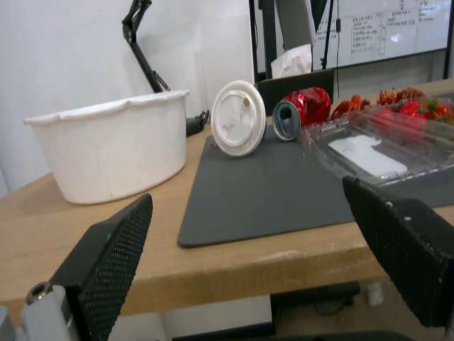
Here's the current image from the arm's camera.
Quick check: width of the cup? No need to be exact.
89 mm
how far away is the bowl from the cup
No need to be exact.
178 mm
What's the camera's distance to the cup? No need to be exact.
358 mm
